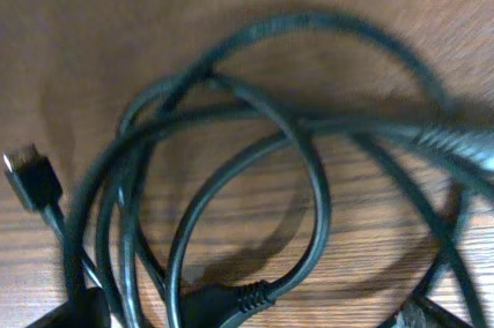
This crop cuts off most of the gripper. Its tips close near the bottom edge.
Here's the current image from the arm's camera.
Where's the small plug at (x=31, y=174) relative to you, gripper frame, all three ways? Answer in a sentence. The hand-frame displacement from the fingertips to the small plug at (x=31, y=174) is 91 mm to the left, 11 mm up and 64 mm forward.
